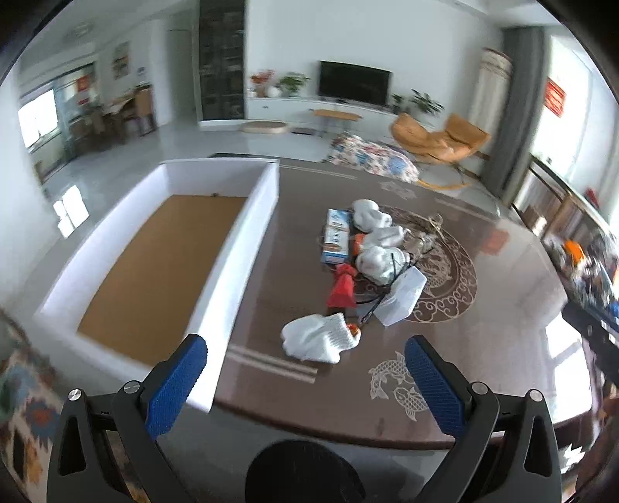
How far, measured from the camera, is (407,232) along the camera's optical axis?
469 millimetres

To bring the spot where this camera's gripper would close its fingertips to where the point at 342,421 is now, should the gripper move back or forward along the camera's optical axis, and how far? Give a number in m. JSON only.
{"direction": "forward", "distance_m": 0.120}

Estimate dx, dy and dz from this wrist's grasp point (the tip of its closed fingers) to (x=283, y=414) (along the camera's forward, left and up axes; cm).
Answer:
(12.4, 2.3, -14.4)

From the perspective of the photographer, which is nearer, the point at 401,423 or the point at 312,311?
the point at 401,423

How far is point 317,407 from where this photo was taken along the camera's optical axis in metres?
0.26

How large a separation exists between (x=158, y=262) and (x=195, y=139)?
2883 mm

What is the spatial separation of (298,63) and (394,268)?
123.29 inches

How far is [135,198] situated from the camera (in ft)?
1.41

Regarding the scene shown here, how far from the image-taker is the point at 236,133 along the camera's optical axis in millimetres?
2582

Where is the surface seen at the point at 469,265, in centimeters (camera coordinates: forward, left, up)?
(44.9, -38.1, 0.8)

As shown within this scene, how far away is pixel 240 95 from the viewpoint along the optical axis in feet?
8.25

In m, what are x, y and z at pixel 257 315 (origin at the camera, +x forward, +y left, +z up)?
(0.349, 0.068, -0.071)

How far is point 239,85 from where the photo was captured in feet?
7.91

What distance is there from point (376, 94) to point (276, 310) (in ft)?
9.89

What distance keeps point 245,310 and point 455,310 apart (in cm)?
36.9

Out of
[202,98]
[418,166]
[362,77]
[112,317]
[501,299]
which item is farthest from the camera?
[202,98]

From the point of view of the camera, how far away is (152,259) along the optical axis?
0.41 metres

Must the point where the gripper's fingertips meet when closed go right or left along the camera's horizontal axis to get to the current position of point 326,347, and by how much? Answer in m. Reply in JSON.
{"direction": "right", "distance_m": 0.029}

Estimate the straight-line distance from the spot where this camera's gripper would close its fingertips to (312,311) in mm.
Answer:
232

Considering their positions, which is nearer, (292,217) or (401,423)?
(401,423)

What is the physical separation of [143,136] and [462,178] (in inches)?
185.91

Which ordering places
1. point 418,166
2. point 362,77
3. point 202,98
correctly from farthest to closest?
point 202,98
point 362,77
point 418,166

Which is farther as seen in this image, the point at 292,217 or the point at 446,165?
the point at 446,165

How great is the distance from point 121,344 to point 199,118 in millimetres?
3709

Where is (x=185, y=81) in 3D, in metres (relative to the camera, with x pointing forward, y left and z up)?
(2.899, 2.108, 3.378)

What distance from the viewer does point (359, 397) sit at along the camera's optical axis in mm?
271

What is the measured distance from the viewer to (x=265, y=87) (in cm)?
244.6
